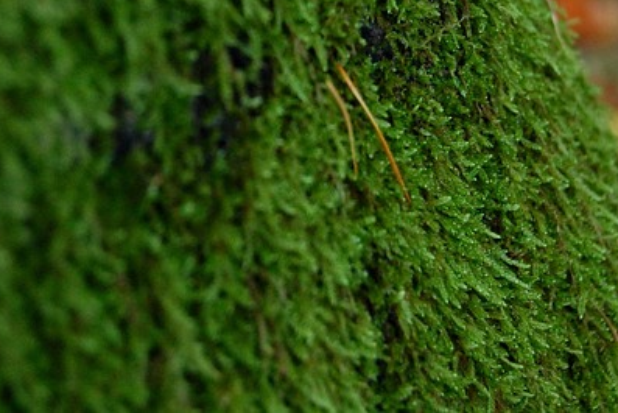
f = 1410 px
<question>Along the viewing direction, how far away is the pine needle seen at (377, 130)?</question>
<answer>Depth: 15.1 in.</answer>
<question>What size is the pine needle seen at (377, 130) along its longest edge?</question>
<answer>I make the pine needle seen at (377, 130) about 1.7 in.</answer>
